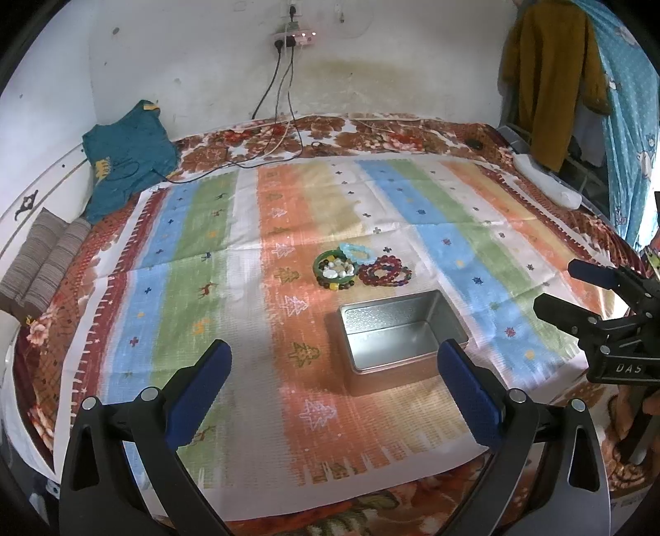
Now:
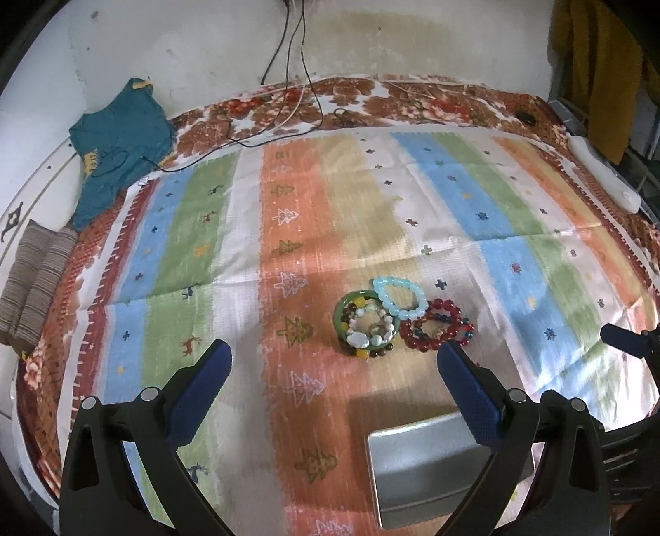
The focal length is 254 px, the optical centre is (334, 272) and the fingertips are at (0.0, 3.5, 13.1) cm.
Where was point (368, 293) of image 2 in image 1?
[336, 253]
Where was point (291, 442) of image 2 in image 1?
[286, 338]
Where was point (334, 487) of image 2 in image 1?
[318, 373]
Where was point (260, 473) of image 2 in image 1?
[259, 366]
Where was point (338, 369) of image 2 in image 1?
[317, 296]
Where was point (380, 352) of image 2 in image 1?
[345, 286]
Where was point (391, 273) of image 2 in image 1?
[352, 243]
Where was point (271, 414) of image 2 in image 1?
[271, 320]
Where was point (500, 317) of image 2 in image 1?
[433, 269]
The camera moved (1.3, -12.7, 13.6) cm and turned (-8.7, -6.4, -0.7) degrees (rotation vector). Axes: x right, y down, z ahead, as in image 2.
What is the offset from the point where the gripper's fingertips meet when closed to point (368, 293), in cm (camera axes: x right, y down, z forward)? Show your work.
Same point in image 1: (336, 253)
Lens distortion: small
Corrected for the turn = (336, 253) rotated by (8.7, 6.4, 0.7) degrees = (365, 213)
Parallax in y = 213 - 293 = -80 px
Pixels from centre = 213 - 272 = -59 px
Depth = (focal length * move down - pixels from centre * move ahead) / parallax = (254 * (-12.7) - (-59) * 13.6) / (-80) = (-3225.8 - (-802.4)) / (-80) = -2423.4 / (-80) = 30.3 cm
Right of the camera = (x - centre x) * depth / focal length = (368 - 334) * 30.3 / 254 = 4.1 cm
Down from the camera = (y - centre y) * depth / focal length = (293 - 272) * 30.3 / 254 = 2.5 cm
Offset = (right, down, depth) - fingertips = (4.1, 2.5, 30.3) - (0.0, 3.5, 13.1) = (4.1, -1.0, 17.2) cm
Would closing now pinch that exact spot? no
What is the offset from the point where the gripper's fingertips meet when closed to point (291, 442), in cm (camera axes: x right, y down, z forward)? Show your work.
Same point in image 1: (286, 338)
Lens distortion: too large to triangulate
Depth: about 20.5 cm
Right of the camera: about -4.2 cm
Down from the camera: about 16.7 cm
Offset = (right, down, depth) - fingertips = (-4.2, 16.7, 20.5) - (0.0, 3.5, 13.1) = (-4.2, 13.2, 7.4) cm
Would closing now pinch that exact spot? no
